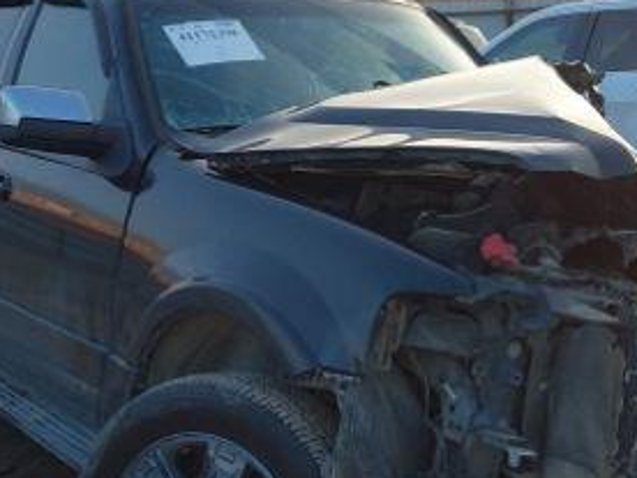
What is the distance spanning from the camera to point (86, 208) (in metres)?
3.77

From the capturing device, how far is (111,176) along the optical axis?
3.68 m

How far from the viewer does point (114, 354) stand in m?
3.66

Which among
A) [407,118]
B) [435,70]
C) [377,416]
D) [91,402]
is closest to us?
[377,416]

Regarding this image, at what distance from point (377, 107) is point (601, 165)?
767mm

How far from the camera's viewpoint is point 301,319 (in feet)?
9.49

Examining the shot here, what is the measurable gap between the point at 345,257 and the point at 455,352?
1.22 ft

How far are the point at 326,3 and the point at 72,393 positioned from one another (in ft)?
5.84

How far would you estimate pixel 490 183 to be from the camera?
3.07 meters

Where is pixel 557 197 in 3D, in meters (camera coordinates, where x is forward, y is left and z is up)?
(3.14, -0.63, 0.11)

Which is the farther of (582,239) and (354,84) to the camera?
(354,84)

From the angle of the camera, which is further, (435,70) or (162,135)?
(435,70)

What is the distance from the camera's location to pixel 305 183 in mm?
3234

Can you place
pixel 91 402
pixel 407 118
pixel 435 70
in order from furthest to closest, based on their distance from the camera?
pixel 435 70
pixel 91 402
pixel 407 118

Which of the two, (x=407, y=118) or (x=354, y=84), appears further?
(x=354, y=84)

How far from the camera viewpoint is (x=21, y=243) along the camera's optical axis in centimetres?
415

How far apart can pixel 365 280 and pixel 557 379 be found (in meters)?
0.51

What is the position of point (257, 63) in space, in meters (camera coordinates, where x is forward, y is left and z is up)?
(4.06, 0.21, 0.60)

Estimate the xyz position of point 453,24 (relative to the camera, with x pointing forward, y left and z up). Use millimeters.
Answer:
(5155, -579, 920)

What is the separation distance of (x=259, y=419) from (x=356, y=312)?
361mm

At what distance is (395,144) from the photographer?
115 inches

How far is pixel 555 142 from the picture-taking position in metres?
2.85

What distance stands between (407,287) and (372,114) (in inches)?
27.6
